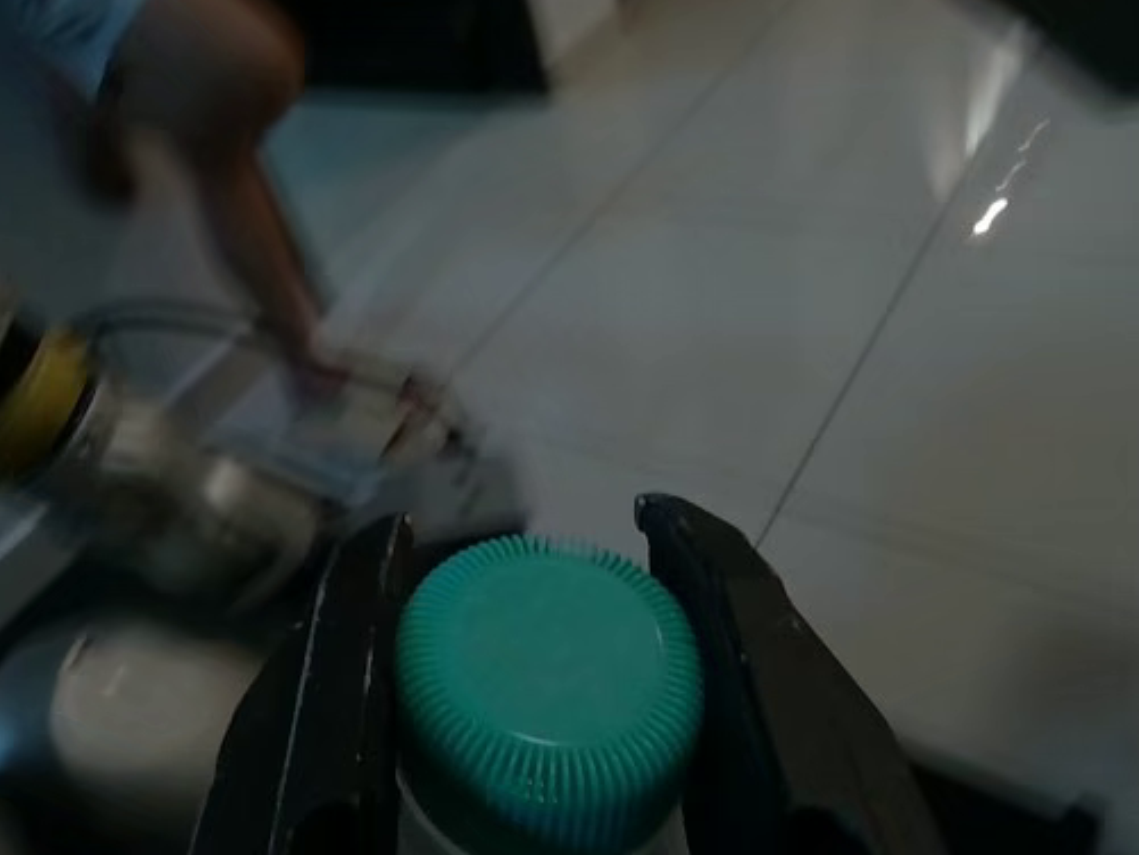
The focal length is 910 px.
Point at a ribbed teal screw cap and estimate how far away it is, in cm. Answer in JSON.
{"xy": [549, 669], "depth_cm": 7.9}
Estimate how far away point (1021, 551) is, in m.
0.941
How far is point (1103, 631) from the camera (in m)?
0.883
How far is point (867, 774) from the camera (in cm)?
6.7
